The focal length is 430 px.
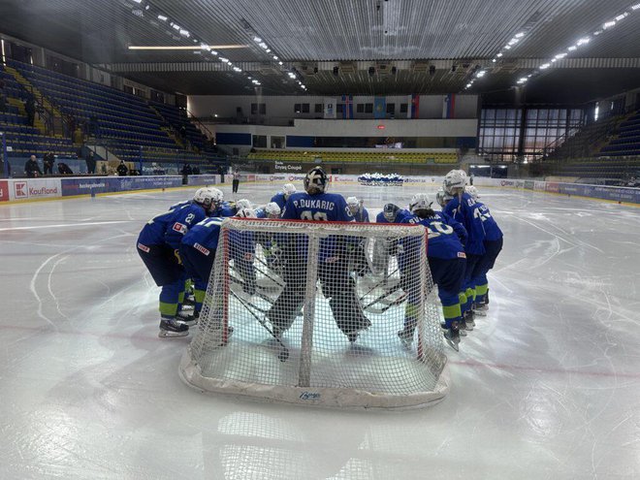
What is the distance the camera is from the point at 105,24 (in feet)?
63.5

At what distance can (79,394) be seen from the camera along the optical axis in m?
2.80

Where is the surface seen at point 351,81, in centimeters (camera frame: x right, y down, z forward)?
(234, -1176, 3195)

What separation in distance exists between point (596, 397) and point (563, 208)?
14716 millimetres

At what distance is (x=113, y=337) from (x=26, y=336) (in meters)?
0.75

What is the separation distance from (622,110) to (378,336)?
3833 cm

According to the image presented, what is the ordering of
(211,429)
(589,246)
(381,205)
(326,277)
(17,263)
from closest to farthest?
(211,429) < (326,277) < (17,263) < (589,246) < (381,205)

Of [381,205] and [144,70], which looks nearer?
[381,205]

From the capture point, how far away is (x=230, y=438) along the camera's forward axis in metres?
2.37

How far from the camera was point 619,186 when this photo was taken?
18.5 metres

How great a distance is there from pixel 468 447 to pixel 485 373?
0.96 m

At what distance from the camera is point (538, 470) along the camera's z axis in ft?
7.07

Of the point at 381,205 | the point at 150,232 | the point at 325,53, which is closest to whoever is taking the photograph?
the point at 150,232

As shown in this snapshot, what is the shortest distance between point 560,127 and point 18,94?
39.7m

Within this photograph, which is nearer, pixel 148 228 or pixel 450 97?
pixel 148 228

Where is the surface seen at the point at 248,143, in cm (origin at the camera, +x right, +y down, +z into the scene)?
(-656, -893, 3953)

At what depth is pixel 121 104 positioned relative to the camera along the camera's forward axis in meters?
28.5

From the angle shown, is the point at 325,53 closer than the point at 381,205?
No

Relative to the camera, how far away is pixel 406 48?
21359mm

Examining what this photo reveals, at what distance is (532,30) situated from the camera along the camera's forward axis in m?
18.3

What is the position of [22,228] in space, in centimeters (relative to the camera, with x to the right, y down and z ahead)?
(-633, -25, 914)

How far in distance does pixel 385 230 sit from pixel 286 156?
1459 inches

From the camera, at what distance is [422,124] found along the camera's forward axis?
124 feet
